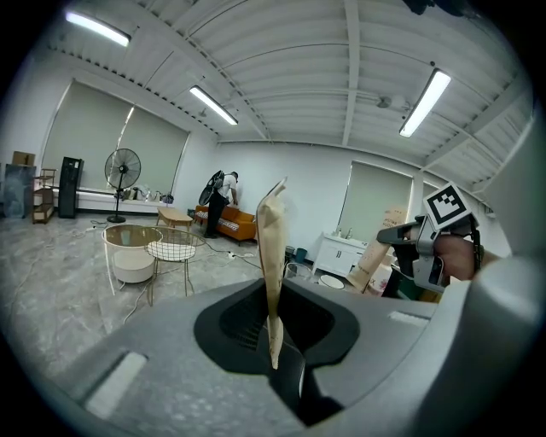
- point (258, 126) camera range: 9 feet
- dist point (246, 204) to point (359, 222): 9 feet
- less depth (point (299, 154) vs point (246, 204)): Point (299, 154)
